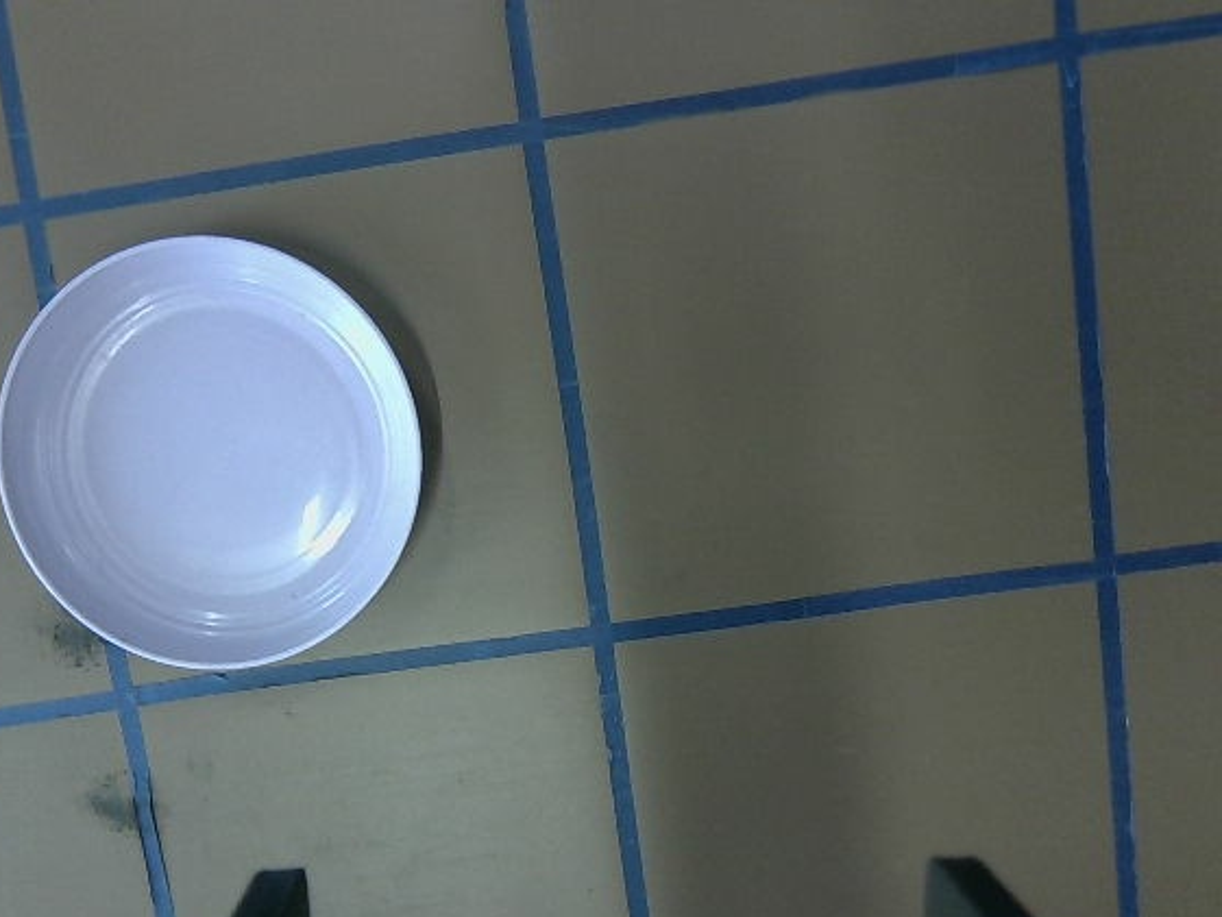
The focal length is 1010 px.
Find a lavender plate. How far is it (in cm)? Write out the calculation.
Position in the image: (212, 454)
Edges: (52, 297), (362, 607)
Size in pixels = √((362 - 52)² + (607 - 297)²) = 438 px
True size ≈ 20.0 cm
Depth = focal length × true size / size in pixels = 1010 × 20.0 / 438 = 46.1 cm
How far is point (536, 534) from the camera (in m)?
0.489
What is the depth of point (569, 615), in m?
0.493
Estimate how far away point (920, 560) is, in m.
0.483
